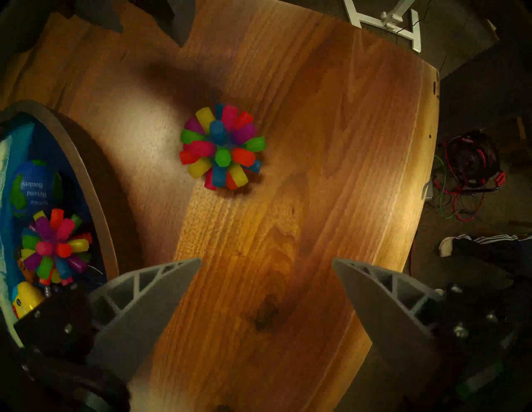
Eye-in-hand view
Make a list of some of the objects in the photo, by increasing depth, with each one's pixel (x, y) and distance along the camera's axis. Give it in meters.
1. colorful spiky ball: [221, 148], 0.153 m
2. brown oval basket: [113, 221], 0.172 m

